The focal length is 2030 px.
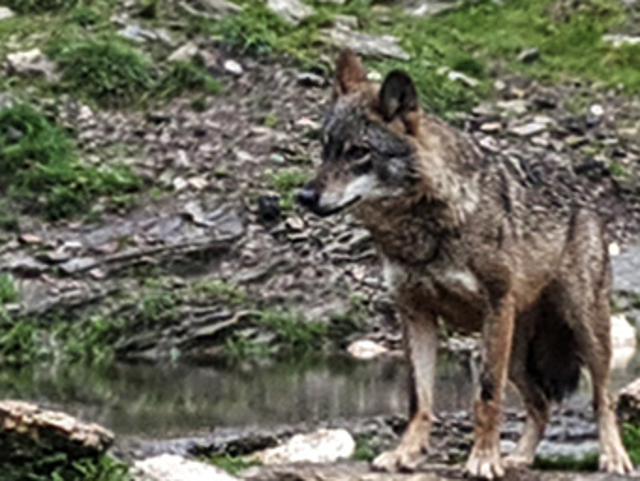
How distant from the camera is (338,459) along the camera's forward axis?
905cm

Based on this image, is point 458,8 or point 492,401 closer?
point 492,401

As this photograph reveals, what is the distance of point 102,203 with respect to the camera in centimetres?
1494

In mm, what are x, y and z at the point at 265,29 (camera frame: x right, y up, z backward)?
(-463, 1796, -17225)

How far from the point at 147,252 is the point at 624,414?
5349 millimetres

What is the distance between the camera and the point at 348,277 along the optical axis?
565 inches

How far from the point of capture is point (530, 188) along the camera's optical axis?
8.33 m

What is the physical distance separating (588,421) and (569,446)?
2.71 ft

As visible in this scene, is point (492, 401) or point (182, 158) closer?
point (492, 401)

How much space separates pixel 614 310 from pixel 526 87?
12.6 feet

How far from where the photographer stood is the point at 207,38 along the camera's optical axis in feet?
56.4

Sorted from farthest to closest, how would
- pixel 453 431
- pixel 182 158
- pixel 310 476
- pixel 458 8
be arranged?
pixel 458 8, pixel 182 158, pixel 453 431, pixel 310 476

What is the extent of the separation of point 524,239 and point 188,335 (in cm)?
579

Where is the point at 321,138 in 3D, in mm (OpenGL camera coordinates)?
(7, 394, -7800)

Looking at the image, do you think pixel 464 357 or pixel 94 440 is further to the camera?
pixel 464 357

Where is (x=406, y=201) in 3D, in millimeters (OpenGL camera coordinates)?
(332, 148, -7811)

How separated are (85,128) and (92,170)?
0.72 m

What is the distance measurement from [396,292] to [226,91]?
8586 mm

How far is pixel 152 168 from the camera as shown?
50.7 feet

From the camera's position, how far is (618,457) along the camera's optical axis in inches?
331

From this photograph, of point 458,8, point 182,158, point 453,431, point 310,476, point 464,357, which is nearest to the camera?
point 310,476

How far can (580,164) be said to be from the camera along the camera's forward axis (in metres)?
16.0
